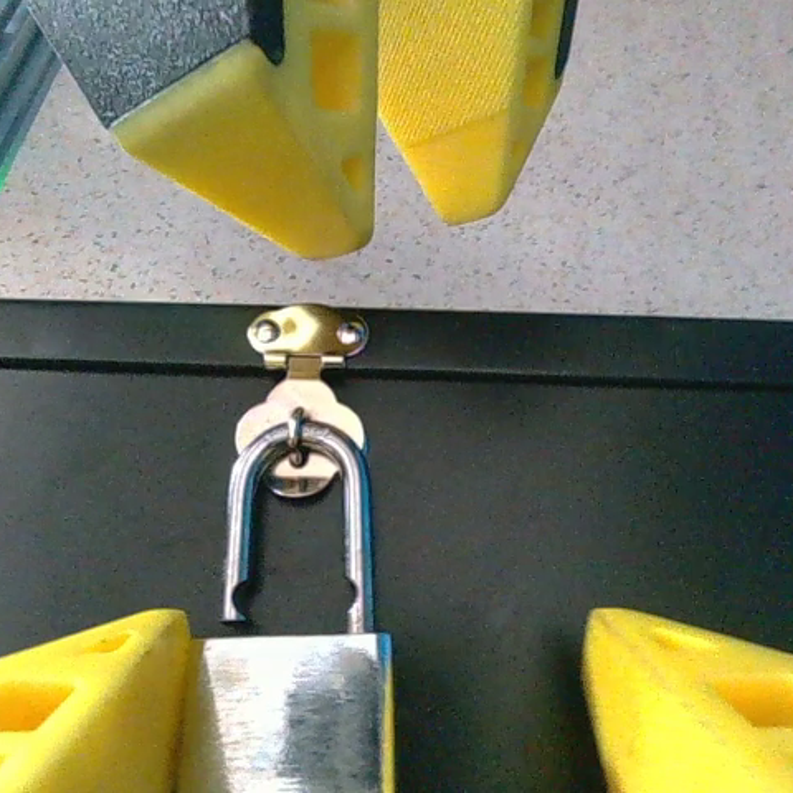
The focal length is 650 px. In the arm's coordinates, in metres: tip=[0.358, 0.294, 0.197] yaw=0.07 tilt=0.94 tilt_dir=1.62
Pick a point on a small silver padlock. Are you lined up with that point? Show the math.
Small silver padlock: at (288, 714)
Going straight down, the gripper lands at: (387, 643)
Offset right in the image ~ -0.013 m
Offset up in the image ~ -0.009 m
Image right, in the arm's axes = (cos(yaw), sin(yaw)) = (cos(0.07), sin(0.07)) = (0.998, 0.070)
Image up, in the arm's axes = (-sin(yaw), cos(yaw)) = (-0.070, 0.998)
Move = offset right * image right + offset up * image up = -0.013 * (0.998, 0.070) + (-0.009) * (-0.070, 0.998) = (-0.012, -0.010) m
New position = tip + move = (0.358, 0.294) + (-0.012, -0.010) = (0.346, 0.284) m
Length of the move = sqrt((-0.012)**2 + (-0.010)**2) = 0.016 m
Lined up (within 0.02 m)? 0.016 < 0.02, so yes
